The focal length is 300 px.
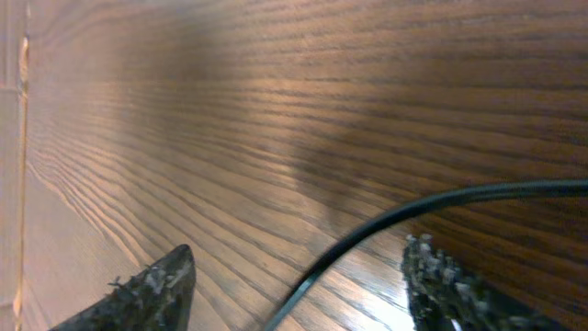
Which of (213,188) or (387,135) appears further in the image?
(213,188)

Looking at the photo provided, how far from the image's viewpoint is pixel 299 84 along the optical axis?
0.131 m

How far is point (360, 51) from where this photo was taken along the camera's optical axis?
11.2cm

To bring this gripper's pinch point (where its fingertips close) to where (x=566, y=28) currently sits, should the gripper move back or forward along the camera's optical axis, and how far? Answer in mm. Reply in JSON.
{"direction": "back", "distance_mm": 19}

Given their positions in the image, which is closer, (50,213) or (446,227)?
(446,227)

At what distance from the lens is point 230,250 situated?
0.527ft

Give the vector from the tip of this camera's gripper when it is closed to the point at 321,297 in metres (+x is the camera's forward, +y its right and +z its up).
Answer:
(0.029, 0.013, -0.020)

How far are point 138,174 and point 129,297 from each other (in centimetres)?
18.9

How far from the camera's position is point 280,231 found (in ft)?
0.451

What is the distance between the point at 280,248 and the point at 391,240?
53mm

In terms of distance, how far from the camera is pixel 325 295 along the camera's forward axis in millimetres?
122

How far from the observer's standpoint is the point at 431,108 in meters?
0.096

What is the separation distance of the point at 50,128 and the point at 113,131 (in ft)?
0.718

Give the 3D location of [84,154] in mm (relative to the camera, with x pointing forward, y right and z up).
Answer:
(313, -218, 10)

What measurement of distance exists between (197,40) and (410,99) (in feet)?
0.447

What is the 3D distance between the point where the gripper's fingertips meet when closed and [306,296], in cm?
4.1

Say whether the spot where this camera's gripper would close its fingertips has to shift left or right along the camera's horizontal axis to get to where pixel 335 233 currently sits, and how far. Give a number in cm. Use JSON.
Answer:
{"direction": "right", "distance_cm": 1.8}

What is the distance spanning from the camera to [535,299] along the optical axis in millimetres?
80

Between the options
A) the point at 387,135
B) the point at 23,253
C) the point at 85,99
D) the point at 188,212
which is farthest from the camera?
the point at 23,253

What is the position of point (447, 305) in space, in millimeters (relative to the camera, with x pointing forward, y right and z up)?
(75, 40, -36)

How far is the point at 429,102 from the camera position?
3.80 inches

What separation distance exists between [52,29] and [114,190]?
0.289 m

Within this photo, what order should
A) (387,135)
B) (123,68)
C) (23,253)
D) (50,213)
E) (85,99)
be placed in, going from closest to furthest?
(387,135) < (123,68) < (85,99) < (50,213) < (23,253)

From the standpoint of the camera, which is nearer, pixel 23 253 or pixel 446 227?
pixel 446 227

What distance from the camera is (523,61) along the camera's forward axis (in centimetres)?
8.1

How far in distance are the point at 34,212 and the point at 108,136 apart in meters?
0.330

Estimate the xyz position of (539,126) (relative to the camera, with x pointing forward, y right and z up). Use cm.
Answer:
(7.9, 6.6, 1.0)
